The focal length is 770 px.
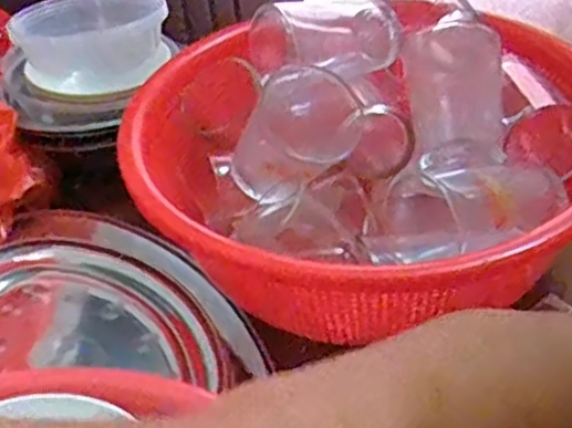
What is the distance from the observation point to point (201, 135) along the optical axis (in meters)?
0.51

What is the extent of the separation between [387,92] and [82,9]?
25.3 centimetres

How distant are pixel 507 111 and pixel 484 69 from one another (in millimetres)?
32

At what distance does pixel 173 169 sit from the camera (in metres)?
0.49

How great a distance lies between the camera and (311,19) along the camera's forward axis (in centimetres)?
54.1

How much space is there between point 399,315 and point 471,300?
0.04m

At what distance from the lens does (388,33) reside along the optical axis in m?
0.50

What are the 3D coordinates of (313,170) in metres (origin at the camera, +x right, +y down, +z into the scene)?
(0.015, -0.024, 0.427)

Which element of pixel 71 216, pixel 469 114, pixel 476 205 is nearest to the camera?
pixel 476 205

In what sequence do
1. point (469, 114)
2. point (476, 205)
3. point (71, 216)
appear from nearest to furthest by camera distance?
point (476, 205), point (469, 114), point (71, 216)

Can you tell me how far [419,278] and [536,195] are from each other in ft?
0.32

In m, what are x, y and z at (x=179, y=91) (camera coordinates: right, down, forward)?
(-0.068, -0.079, 0.492)

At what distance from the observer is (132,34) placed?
1.947 feet

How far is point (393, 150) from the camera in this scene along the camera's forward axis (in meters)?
0.47

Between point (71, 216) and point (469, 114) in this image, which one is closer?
point (469, 114)

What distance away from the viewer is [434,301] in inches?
14.73

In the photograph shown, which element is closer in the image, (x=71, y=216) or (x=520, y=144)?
(x=520, y=144)

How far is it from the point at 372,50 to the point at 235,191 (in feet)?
0.44

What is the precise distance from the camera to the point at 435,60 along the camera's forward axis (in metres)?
0.48

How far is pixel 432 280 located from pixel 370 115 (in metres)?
0.13

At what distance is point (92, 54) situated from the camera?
1.969ft

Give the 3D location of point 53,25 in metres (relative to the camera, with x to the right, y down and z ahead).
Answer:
(-0.179, -0.145, 0.587)

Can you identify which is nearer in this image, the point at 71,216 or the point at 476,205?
the point at 476,205
